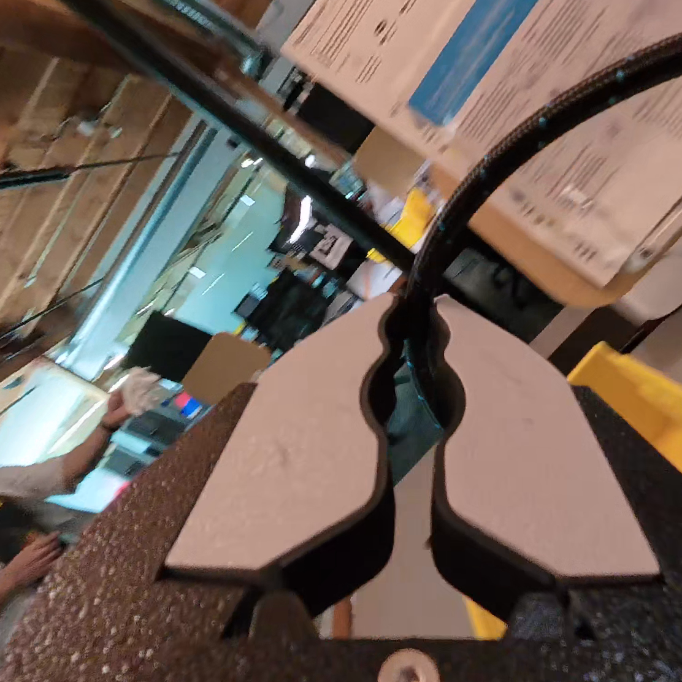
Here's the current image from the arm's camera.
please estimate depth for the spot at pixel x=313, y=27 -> It's about 553 mm away.
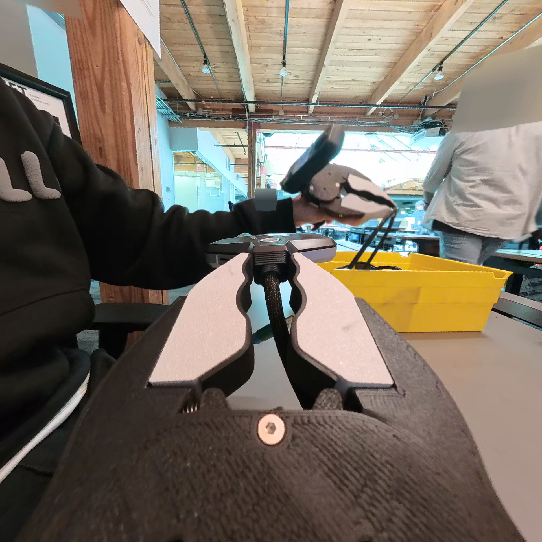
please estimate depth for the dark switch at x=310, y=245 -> It's about 153 mm away.
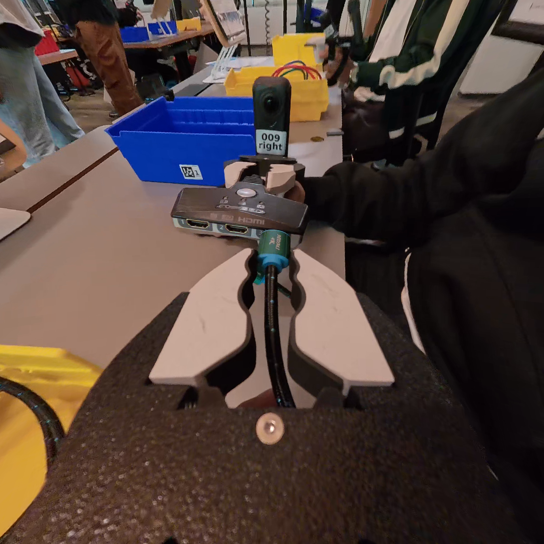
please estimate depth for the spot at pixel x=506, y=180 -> It's about 262 mm away.
